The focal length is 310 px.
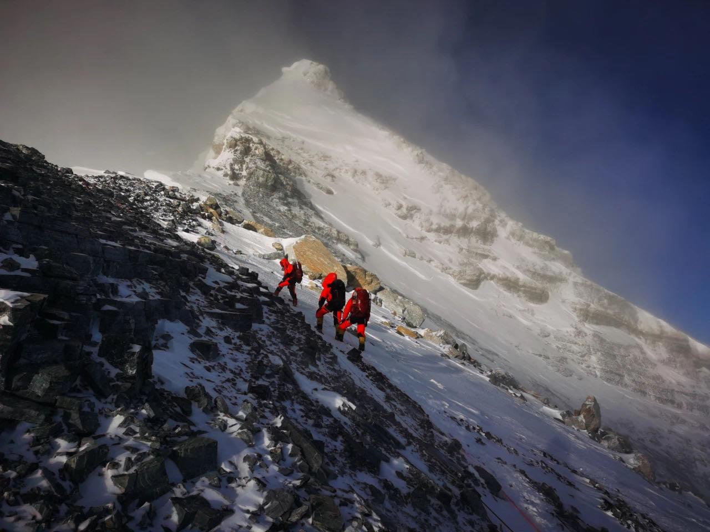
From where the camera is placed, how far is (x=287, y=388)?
5035mm

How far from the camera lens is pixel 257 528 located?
2.56m

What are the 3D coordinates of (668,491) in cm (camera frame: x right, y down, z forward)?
(1665, 1200, 1636)

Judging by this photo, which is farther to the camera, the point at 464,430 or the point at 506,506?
the point at 464,430

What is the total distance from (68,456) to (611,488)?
50.8 ft

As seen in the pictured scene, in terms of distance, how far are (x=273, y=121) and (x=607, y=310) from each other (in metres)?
86.8

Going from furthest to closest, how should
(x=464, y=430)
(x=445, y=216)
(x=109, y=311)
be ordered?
(x=445, y=216) → (x=464, y=430) → (x=109, y=311)

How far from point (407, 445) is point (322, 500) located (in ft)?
11.2

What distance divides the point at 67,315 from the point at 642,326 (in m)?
100

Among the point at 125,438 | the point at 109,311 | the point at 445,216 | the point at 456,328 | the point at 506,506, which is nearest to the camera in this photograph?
the point at 125,438

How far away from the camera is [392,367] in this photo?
10.2m

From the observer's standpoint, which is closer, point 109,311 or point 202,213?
point 109,311

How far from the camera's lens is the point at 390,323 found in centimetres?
1744

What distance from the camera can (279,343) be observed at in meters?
6.57

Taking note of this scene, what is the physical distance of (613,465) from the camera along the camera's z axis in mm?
14055

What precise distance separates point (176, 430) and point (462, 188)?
83.7 m

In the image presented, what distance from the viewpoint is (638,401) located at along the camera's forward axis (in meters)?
49.6

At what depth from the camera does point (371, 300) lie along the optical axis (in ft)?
74.3

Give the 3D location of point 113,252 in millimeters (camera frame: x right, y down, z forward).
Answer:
(-3927, -221, 5012)

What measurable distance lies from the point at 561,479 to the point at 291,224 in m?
28.5

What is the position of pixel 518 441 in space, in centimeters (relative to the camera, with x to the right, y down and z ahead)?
(553, 596, 1044)

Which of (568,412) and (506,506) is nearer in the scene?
(506,506)

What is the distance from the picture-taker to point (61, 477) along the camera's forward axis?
86.4 inches
